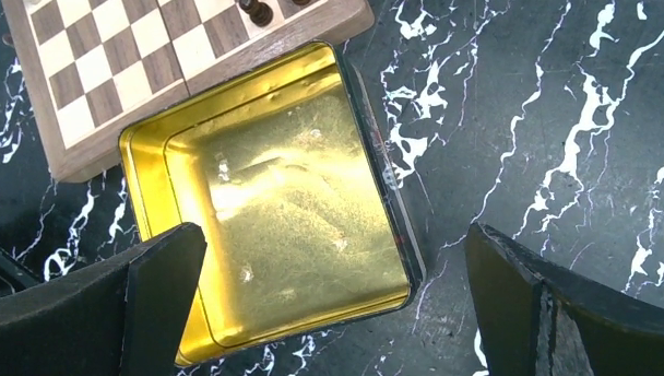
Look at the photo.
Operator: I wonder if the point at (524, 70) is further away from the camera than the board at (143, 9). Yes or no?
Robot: no
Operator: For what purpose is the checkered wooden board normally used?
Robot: Playing board games such as chess
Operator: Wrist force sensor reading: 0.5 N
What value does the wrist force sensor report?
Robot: The wrist force sensor reports 0.5 N.
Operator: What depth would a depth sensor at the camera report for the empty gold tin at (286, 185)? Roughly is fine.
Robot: 35 cm
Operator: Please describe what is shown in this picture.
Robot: An empty, gold-coloured open tin lies beside a checkered wooden board with dark game pieces on a dark, white-veined marble-patterned surface, with two dark gripper fingers in the foreground.
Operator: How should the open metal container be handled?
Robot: It should be gripped gently by one of its side walls so that the thin metal does not bend.
